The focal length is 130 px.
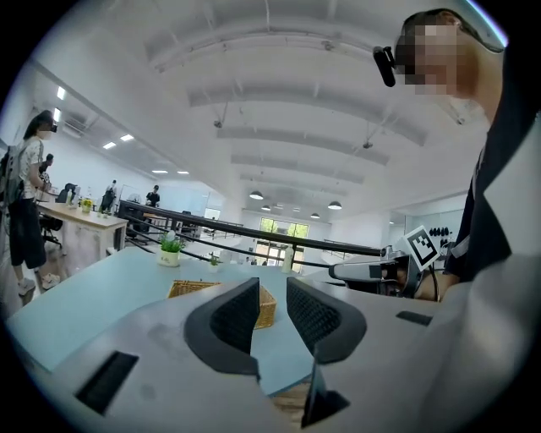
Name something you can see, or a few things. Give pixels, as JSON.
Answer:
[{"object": "box", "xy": [188, 290]}]

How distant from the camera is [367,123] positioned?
207.0 cm

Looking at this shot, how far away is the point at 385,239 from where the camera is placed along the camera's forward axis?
10.588ft

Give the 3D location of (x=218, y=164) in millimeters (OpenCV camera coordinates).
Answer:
(-1911, -1822, 4119)

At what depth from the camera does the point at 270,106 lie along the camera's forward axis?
7.753 feet

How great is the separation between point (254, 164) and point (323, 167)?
2.56m

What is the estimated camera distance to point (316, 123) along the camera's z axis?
262.5 cm

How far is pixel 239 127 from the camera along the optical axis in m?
3.10

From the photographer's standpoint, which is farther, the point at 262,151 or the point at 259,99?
the point at 262,151

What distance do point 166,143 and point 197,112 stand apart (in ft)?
3.89

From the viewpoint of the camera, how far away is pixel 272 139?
3343mm

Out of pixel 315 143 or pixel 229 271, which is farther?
pixel 315 143

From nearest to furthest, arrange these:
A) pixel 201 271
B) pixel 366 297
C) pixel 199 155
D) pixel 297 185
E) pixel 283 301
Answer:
pixel 366 297, pixel 283 301, pixel 201 271, pixel 199 155, pixel 297 185

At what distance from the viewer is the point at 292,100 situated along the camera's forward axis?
1.95m

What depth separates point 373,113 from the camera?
174.9 centimetres

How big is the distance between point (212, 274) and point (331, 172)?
483.5 centimetres

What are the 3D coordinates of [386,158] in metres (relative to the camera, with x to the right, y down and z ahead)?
(3.474, -1.762, 2.934)

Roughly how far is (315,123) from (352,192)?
3829 mm
